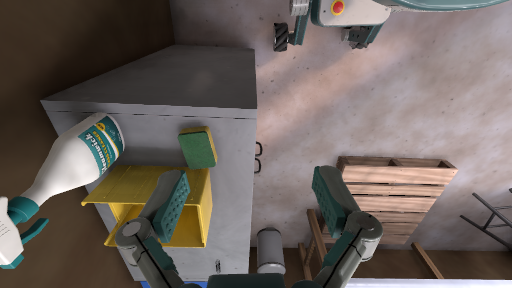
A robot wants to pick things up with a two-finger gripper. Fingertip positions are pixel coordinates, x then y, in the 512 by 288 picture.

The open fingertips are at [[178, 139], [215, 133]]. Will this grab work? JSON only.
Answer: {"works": true}

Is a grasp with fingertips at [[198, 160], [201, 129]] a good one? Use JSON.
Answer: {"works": false, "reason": "too_narrow"}

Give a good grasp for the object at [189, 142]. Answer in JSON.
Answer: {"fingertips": [[177, 130], [215, 133]]}

